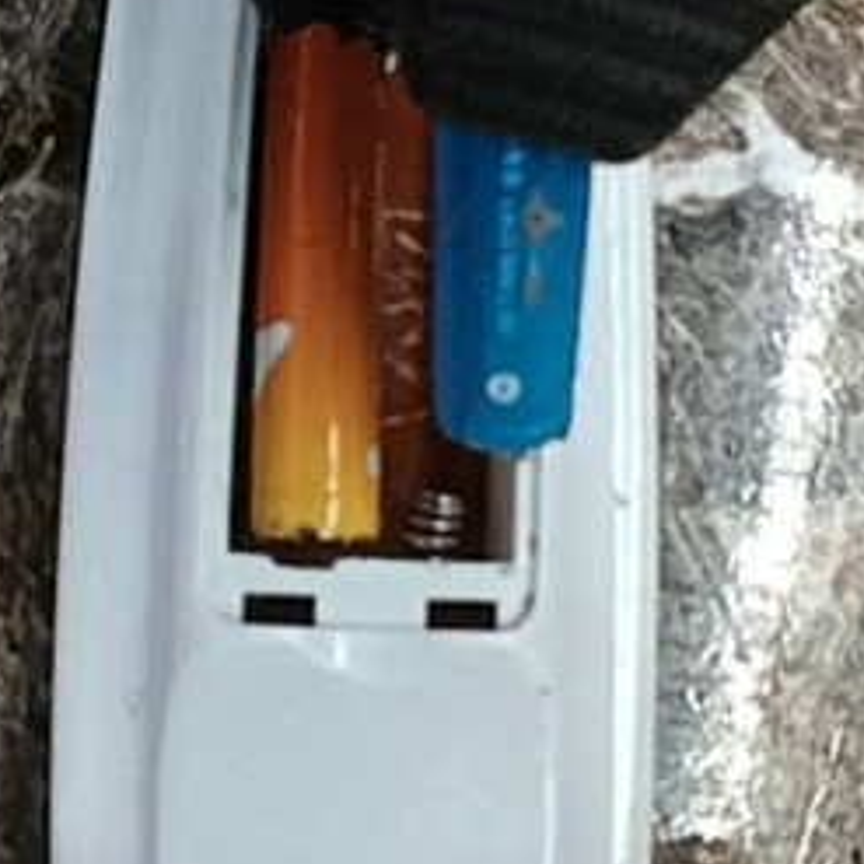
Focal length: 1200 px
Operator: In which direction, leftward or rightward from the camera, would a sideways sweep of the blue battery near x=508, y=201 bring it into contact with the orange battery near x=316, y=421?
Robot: leftward
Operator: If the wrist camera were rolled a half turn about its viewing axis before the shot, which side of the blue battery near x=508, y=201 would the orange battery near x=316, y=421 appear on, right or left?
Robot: right
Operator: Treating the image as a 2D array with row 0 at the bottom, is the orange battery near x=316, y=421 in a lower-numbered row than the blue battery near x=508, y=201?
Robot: yes
